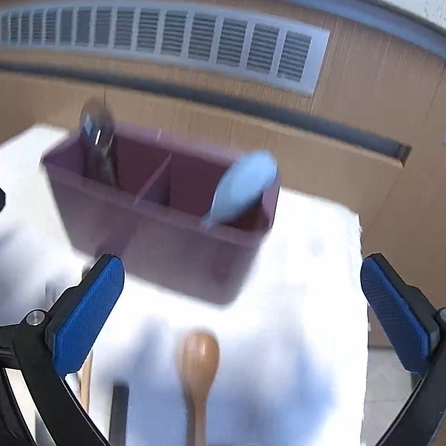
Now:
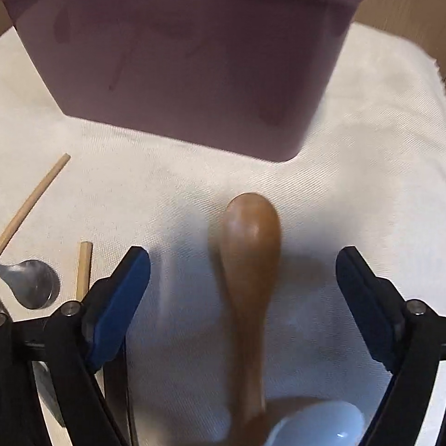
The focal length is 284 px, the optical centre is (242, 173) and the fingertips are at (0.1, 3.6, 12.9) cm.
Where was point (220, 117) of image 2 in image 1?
[185, 278]
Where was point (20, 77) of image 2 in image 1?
[33, 199]
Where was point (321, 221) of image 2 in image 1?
[247, 348]
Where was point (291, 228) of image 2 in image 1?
[227, 350]
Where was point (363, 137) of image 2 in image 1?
[282, 292]
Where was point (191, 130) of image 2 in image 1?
[165, 280]
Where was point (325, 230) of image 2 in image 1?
[250, 354]
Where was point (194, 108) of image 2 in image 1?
[168, 271]
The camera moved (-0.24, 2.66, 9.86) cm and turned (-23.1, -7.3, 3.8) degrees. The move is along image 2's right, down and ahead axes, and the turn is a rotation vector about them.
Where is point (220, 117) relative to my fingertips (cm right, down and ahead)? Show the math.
Match in image 1: (185, 278)
Lens distortion: too large to triangulate
Depth ≈ 13.9 cm
Right of the camera = (x - centre x) * depth / focal length = (220 - 242) * 13.9 / 284 = -1.1 cm
Down from the camera = (y - centre y) * depth / focal length = (117 - 173) * 13.9 / 284 = -2.7 cm
From the fingertips = (right, down, depth) - fingertips = (-1.1, -2.7, 13.9) - (0.1, 3.6, 12.9) = (-1.2, -6.3, 1.0) cm
Between the fingers? no
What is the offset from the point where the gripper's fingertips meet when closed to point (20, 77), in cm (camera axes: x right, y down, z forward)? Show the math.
Match in image 1: (33, 199)
Lens distortion: too large to triangulate
Depth ≈ 20.3 cm
Right of the camera ≈ -21.8 cm
Down from the camera ≈ -9.4 cm
From the fingertips = (right, down, depth) - fingertips = (-21.8, -9.4, 20.3) - (0.1, 3.6, 12.9) = (-21.9, -13.0, 7.4) cm
Between the fingers? no
